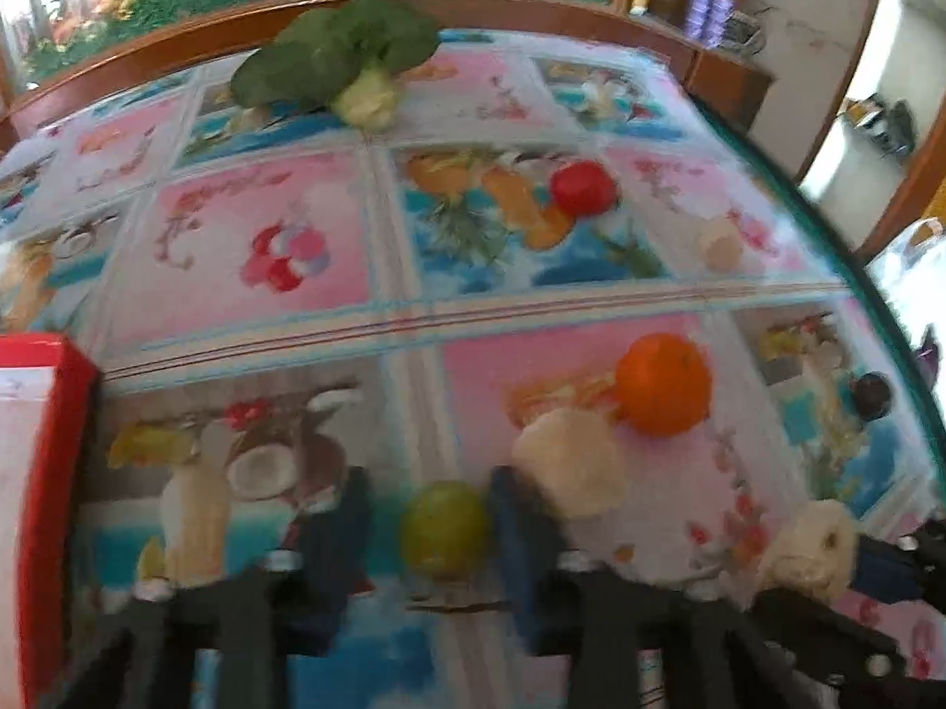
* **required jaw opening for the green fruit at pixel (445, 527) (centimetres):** 2.3
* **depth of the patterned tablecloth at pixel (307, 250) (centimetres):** 17.9
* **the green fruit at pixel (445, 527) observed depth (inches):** 4.0
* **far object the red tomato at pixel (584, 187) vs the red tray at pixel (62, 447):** red tomato
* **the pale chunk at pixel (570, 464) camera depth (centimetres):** 10.5
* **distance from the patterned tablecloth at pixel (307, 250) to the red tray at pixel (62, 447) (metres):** 0.129
